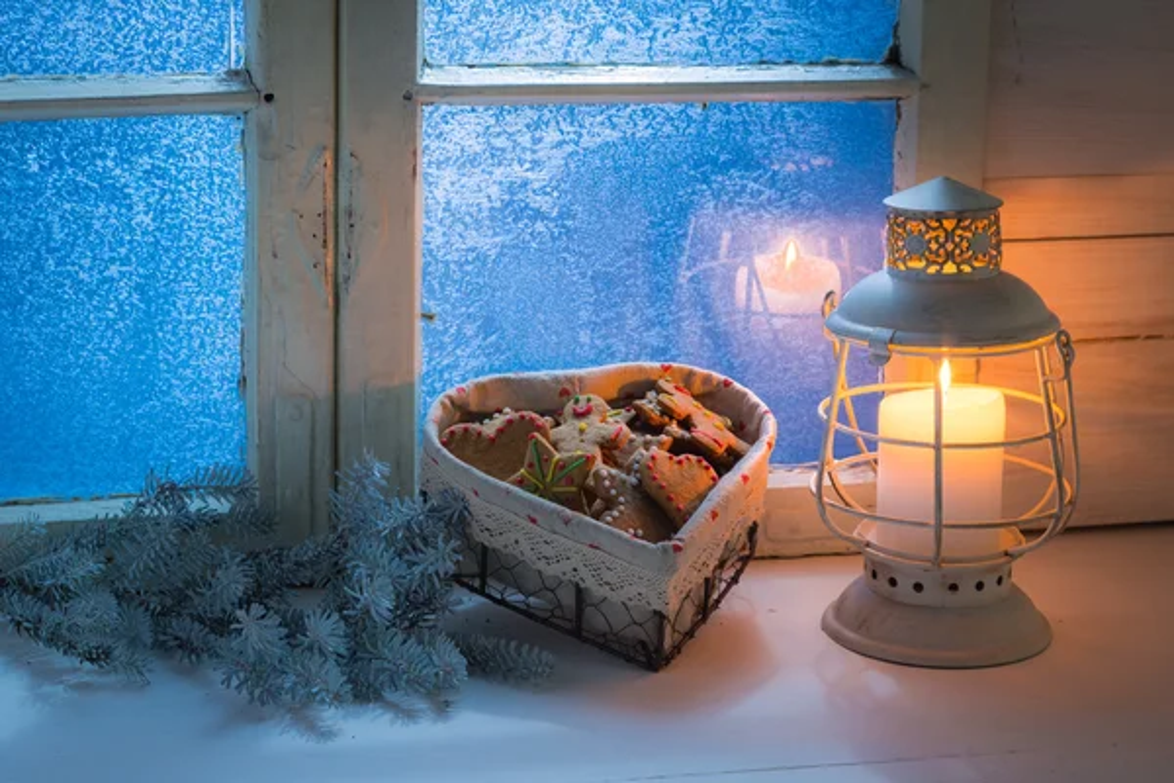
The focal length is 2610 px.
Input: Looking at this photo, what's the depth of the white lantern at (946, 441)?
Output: 1.51 meters
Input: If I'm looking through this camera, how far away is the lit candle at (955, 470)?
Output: 1.51 meters
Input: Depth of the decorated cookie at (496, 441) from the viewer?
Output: 1.53 meters
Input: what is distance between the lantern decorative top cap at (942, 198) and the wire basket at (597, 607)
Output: 0.30 meters
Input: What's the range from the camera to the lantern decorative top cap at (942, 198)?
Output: 1.47 meters
